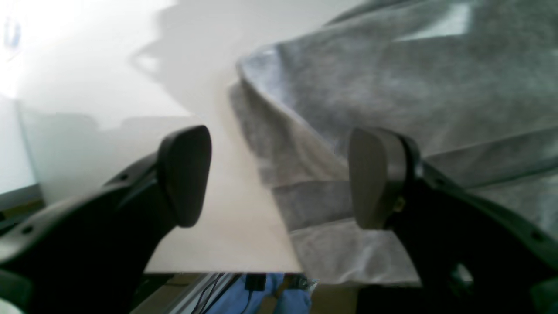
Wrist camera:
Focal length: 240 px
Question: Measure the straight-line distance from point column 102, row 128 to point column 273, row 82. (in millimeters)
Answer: 237

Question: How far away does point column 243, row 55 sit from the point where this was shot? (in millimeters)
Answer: 188

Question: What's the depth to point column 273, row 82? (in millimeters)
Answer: 174

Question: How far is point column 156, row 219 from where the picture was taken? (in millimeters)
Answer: 75

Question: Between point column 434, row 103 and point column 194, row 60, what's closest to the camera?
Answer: point column 434, row 103

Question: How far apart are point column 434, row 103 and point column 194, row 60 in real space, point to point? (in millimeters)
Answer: 192

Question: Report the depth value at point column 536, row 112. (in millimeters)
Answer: 118

